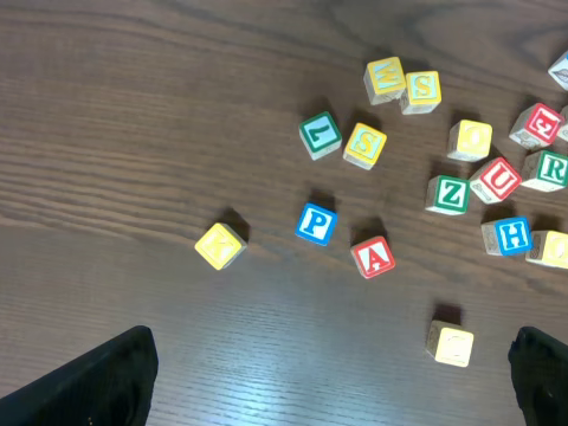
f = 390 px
The side of the image the block at [221, 244] must move toward to reach the yellow cube at [366, 143] is the right.
The vertical direction in the picture that takes the block at [221, 244] to the yellow cube at [366, 143] is up.
